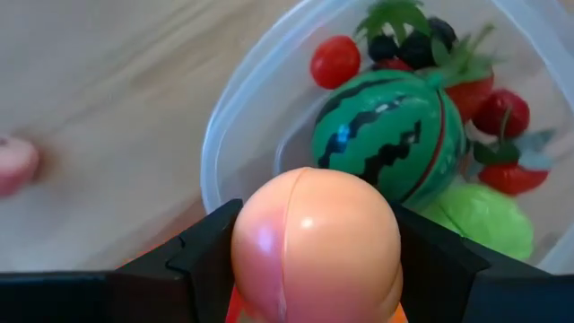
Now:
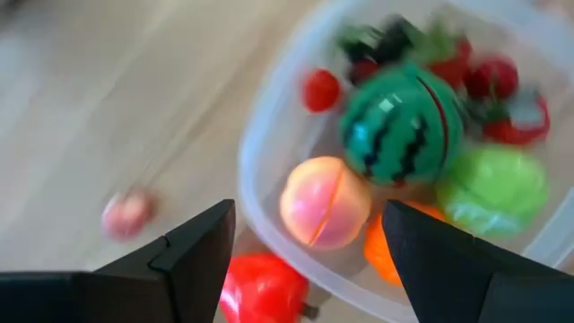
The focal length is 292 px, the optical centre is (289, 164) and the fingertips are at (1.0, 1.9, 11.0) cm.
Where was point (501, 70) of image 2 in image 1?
[516, 106]
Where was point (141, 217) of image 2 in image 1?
[22, 175]
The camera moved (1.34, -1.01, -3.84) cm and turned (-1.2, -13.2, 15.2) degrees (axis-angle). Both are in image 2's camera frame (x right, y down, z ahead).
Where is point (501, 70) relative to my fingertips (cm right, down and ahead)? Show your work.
In image 1: (516, 106)
Lens distortion: small
Corrected for the turn = (516, 106) rotated by (1.2, 13.2, -15.2) degrees = (619, 2)
Parallax in x = 619 - 501 = 118 px
Pixels from centre = 619 - 289 = 330 px
Depth = (focal length * move right - pixels from centre * move ahead) / parallax = (292 * 1.34 - 330 * (-3.84)) / 118 = (391.28 - (-1267.2)) / 118 = 1658.48 / 118 = 14.1 cm
Right of the camera ≈ 10.4 cm
Down from the camera ≈ -4.6 cm
From the fingertips = (right, down, depth) - fingertips = (10.4, -4.6, 14.1) - (1.0, 1.9, 11.0) = (9.4, -6.5, 3.1) cm
Between the fingers? no
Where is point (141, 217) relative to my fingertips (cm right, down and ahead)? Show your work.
In image 1: (22, 175)
Lens distortion: small
Corrected for the turn = (22, 175) rotated by (1.2, 13.2, -15.2) degrees = (134, 219)
Parallax in x = 134 - 141 = -7 px, too small to triangulate
Depth ≈ 21.5 cm
Right of the camera = (x - centre x) * depth / focal length = (141 - 289) * 21.5 / 292 = -10.9 cm
Down from the camera = (y - centre y) * depth / focal length = (217 - 164) * 21.5 / 292 = 3.9 cm
From the fingertips = (right, down, depth) - fingertips = (-10.9, 3.9, 21.5) - (1.0, 1.9, 11.0) = (-11.9, 2.0, 10.5) cm
Between the fingers? no
